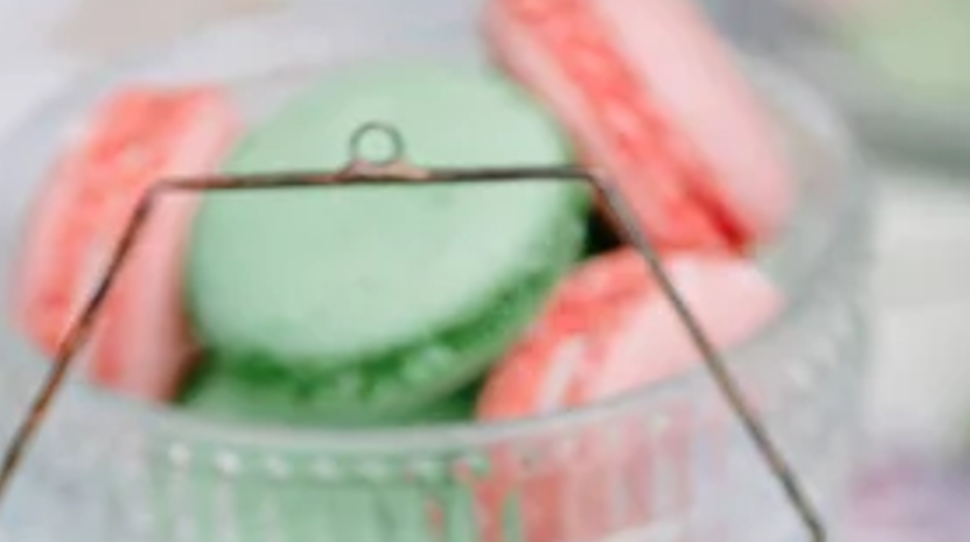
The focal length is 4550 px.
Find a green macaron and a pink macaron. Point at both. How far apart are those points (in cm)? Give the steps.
Green macaron: at (383, 246), depth ≈ 52.8 cm
Pink macaron: at (625, 449), depth ≈ 52.6 cm
Offset across the image ≈ 3.7 cm
Depth offset = 52.8 - 52.6 = 0.2 cm
Straight-line distance = sqrt(offset across the image^2 + depth offset^2) = sqrt(3.7^2 + 0.2^2) = 3.7 cm
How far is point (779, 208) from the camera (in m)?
0.55
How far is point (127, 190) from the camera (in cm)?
54.1
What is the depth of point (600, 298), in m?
0.53
